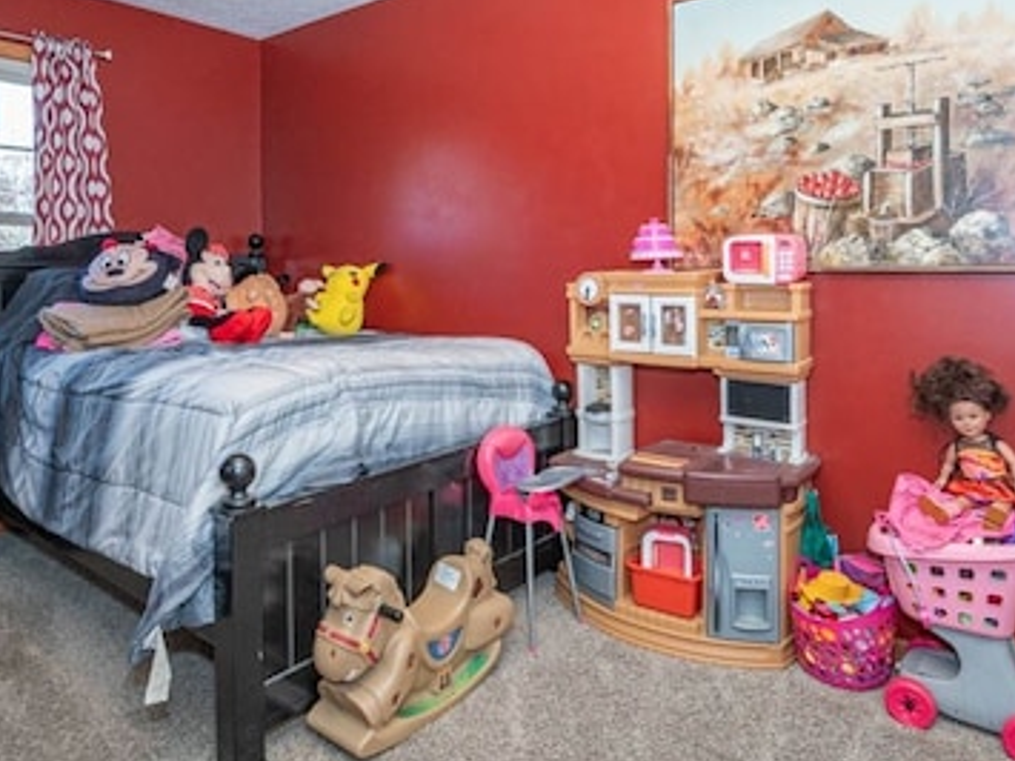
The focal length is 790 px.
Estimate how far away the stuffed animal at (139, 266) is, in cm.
289.8
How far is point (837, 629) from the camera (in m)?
2.164
